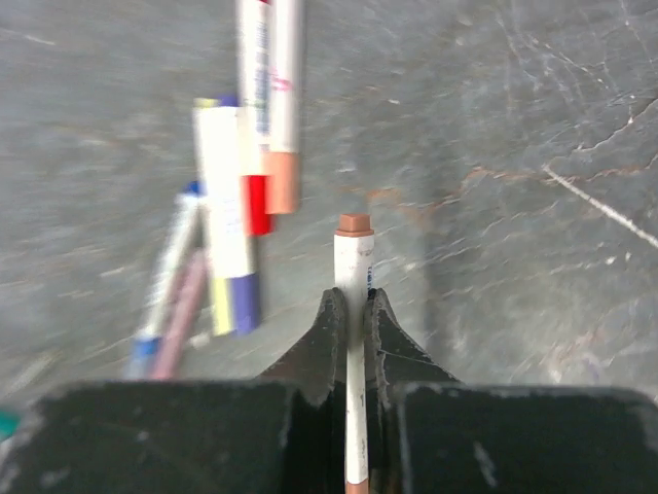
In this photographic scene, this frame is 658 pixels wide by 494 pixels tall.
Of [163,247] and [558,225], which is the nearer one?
[558,225]

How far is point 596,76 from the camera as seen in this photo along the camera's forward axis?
182mm

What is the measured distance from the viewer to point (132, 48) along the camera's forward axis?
0.847 feet

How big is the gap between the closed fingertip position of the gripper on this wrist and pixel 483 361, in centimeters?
9.3

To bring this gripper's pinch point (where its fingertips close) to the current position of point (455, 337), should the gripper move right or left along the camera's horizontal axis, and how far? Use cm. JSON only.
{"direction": "right", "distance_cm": 5.1}

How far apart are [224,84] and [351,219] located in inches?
5.59

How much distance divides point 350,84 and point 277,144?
0.046 m

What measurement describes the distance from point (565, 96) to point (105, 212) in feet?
0.836

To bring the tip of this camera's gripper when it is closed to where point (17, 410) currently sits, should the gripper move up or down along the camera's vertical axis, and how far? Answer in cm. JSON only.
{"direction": "down", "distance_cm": 9.1}

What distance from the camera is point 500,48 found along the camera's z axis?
0.194 m

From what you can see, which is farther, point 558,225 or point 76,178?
point 76,178

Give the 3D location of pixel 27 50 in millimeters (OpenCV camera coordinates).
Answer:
(-182, -119, 282)

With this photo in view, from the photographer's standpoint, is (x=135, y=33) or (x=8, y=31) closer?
(x=135, y=33)

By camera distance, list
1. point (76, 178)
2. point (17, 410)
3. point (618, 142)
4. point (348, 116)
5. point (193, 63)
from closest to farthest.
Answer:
point (618, 142) → point (348, 116) → point (193, 63) → point (76, 178) → point (17, 410)

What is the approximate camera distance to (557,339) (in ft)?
0.639

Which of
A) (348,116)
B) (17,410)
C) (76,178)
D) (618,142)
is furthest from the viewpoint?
(17,410)

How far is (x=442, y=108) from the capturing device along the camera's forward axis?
0.671 ft

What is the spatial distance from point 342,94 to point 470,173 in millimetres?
74

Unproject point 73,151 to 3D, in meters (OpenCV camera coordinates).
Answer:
(-0.152, -0.057, 0.277)

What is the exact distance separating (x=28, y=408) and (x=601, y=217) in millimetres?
358

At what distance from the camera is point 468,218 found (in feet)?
0.670

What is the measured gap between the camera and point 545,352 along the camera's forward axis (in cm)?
19.7

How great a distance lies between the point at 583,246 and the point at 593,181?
0.094 feet

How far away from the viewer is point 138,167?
0.262 metres

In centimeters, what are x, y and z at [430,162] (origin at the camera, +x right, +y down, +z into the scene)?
(4.8, -4.0, 20.8)

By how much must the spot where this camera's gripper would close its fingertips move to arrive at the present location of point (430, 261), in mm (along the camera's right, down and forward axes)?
(39, -10, 62)

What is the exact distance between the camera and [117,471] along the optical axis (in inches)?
1.25
